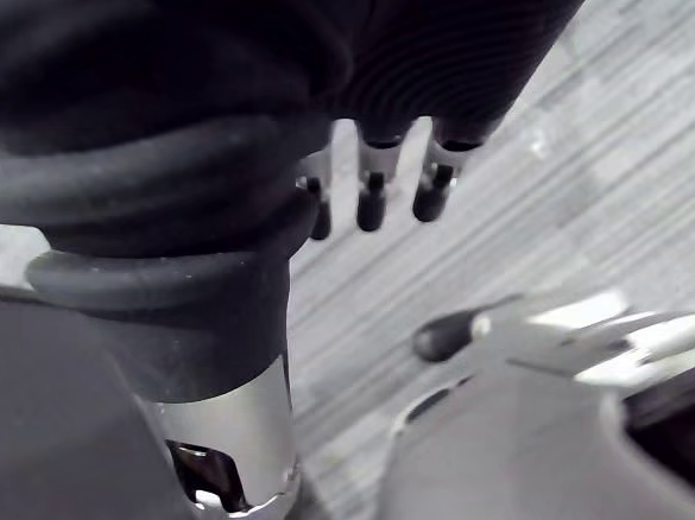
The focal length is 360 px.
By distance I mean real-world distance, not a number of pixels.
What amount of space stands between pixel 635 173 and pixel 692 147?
8.7 cm

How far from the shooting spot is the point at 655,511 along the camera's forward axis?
11.1 centimetres

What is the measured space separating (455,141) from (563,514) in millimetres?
125

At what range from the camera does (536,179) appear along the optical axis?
59.8 cm

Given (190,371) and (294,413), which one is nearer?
(190,371)

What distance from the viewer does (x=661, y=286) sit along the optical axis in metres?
0.529

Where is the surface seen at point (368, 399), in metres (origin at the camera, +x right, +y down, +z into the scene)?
(0.036, 0.234, 0.599)

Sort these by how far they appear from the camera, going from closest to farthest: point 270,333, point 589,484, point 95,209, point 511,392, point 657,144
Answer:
point 95,209 < point 270,333 < point 589,484 < point 511,392 < point 657,144

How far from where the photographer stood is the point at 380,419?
0.588 meters

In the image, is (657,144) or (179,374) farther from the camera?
(657,144)

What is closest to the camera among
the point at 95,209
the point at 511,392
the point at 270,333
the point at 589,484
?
the point at 95,209

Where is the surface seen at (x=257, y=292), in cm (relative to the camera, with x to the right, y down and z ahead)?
(-1.5, 0.5, 5.9)

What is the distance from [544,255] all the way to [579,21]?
1.328 feet

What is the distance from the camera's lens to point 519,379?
0.207 meters

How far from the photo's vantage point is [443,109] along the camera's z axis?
0.269ft

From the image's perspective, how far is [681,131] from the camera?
1.824ft

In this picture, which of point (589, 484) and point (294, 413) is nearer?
point (589, 484)

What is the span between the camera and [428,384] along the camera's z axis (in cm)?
57.9

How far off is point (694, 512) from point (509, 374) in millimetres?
112

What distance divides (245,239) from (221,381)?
0.086ft

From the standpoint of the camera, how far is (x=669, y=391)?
0.175m

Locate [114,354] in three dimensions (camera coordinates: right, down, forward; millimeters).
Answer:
(-38, 16, 59)

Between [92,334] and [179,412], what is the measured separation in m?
0.453
